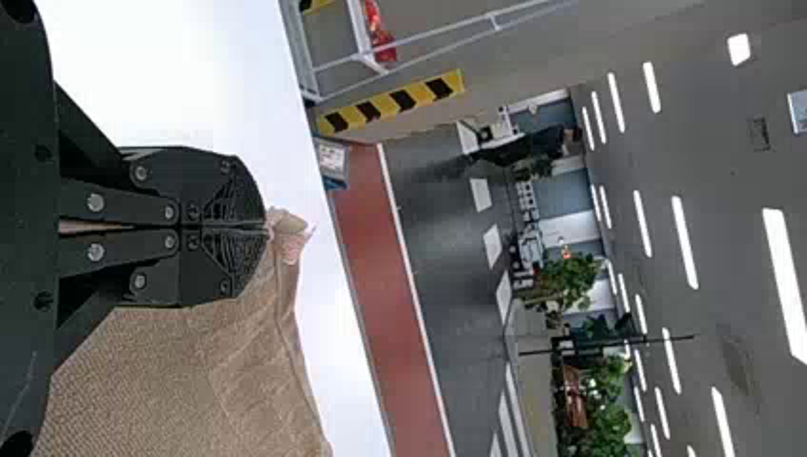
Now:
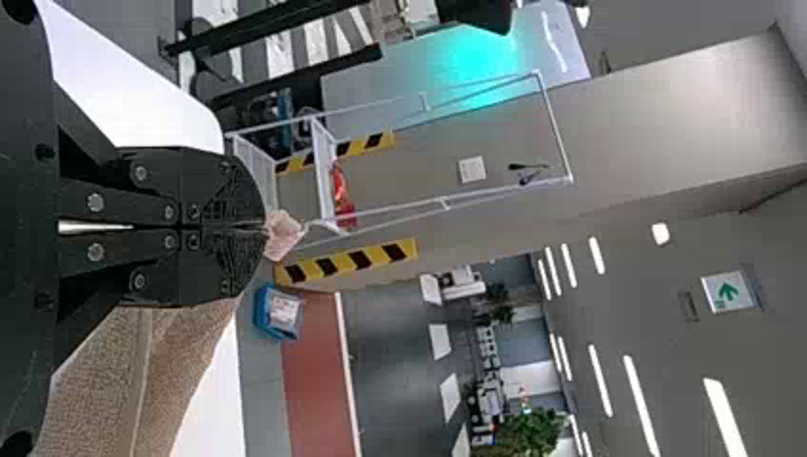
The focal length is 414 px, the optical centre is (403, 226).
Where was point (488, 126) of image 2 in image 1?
out of view
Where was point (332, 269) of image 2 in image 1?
[374, 113]
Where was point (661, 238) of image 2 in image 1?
[739, 57]
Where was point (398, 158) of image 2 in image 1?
out of view
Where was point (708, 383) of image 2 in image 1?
[768, 214]
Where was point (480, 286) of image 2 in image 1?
[520, 137]
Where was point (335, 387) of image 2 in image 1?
[388, 234]
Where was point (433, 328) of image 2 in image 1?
[473, 182]
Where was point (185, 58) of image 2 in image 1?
out of view
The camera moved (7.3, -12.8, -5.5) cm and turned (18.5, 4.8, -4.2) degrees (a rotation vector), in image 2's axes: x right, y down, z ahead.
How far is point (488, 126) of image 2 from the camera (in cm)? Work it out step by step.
Same point in image 1: out of view, so can't triangulate
Depth ≈ 215.8 cm
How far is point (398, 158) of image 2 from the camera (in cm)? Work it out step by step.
Same point in image 1: out of view, so can't triangulate
Depth ≈ 223.6 cm
